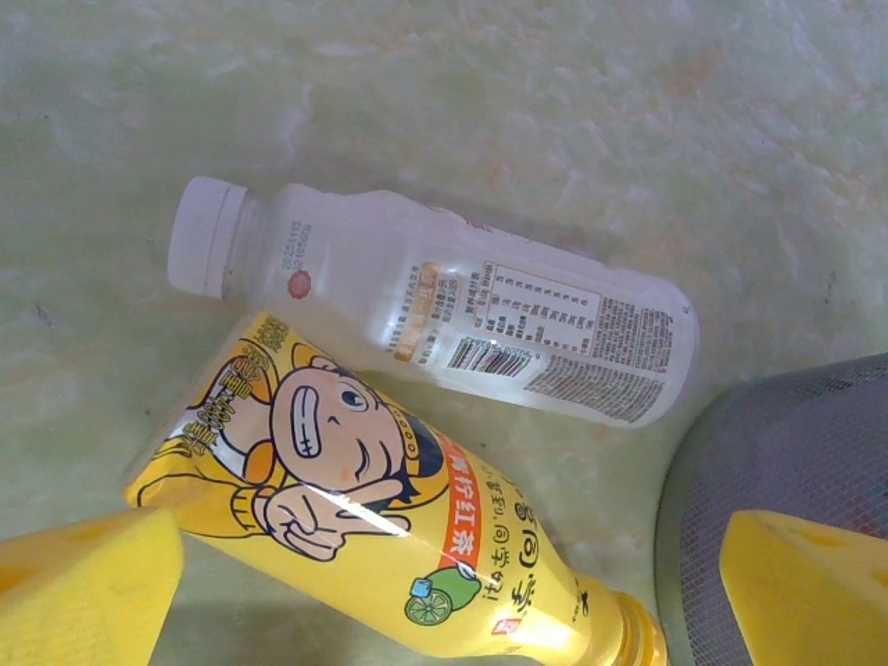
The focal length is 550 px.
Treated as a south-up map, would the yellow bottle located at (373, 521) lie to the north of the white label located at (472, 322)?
yes
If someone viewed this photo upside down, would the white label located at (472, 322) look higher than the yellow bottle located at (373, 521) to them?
no
